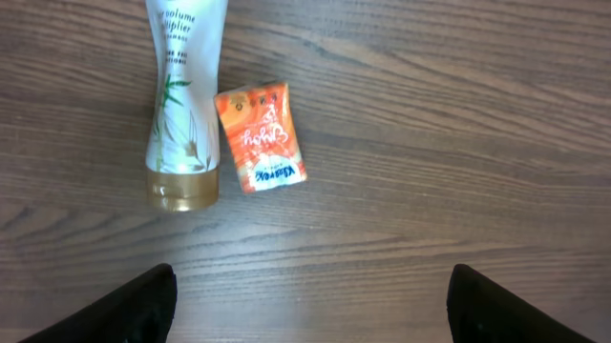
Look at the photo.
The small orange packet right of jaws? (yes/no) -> No.
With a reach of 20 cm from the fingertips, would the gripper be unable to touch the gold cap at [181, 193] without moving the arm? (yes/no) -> No.
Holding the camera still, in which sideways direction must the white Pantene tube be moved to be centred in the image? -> Right.
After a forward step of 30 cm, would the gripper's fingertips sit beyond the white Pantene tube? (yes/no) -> Yes.
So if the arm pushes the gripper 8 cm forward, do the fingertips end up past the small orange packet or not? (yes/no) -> No.
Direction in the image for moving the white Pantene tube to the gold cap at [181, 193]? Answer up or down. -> Down.
